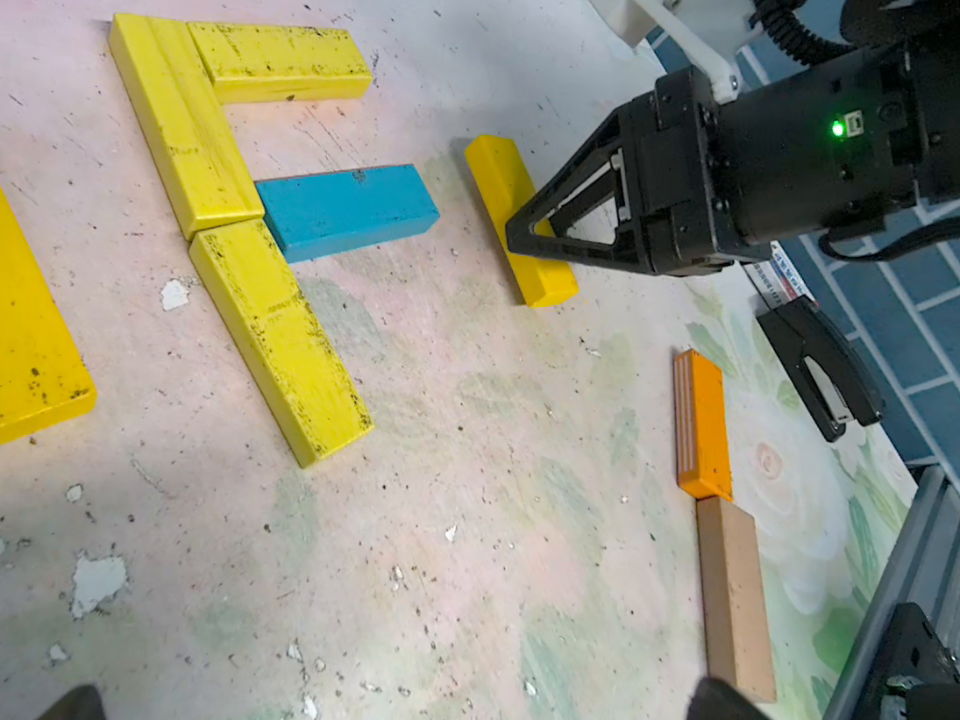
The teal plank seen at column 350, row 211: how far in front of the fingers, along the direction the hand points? 0.192 m
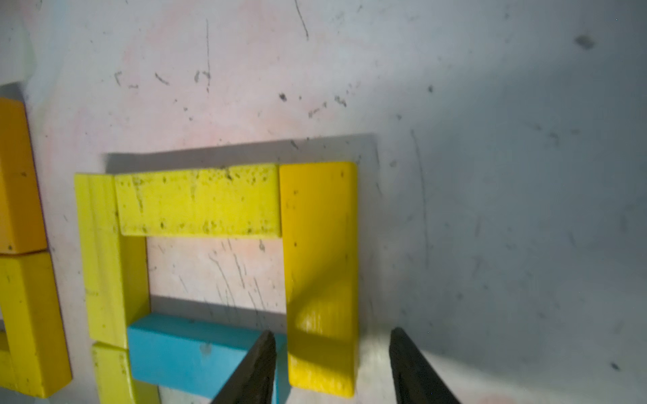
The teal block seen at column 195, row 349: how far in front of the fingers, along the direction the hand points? 0.010 m
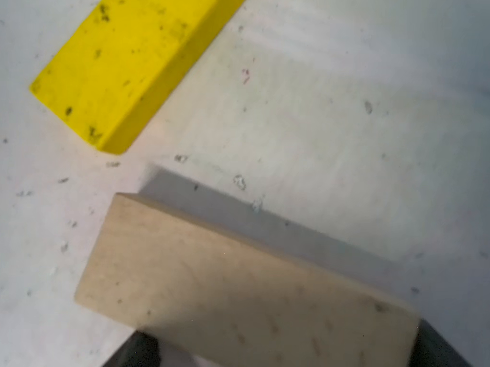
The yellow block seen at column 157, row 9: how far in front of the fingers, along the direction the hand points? 0.045 m
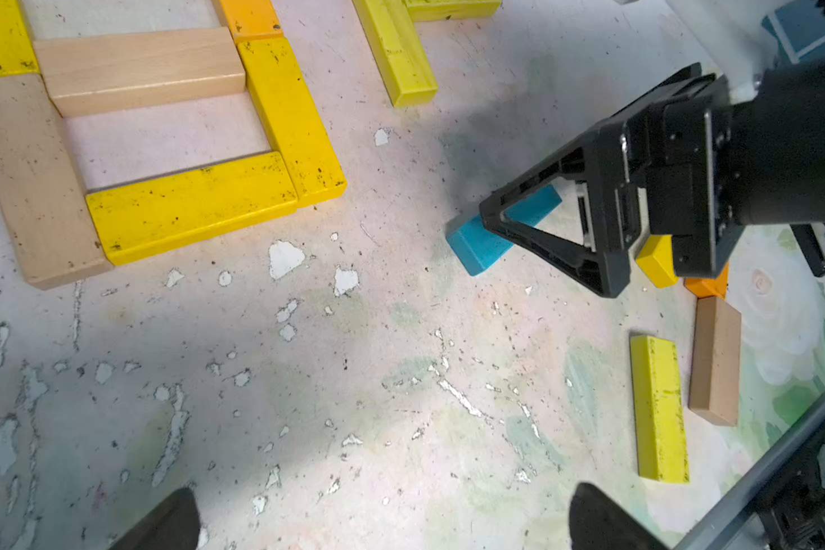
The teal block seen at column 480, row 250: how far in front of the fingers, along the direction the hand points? 0.142 m
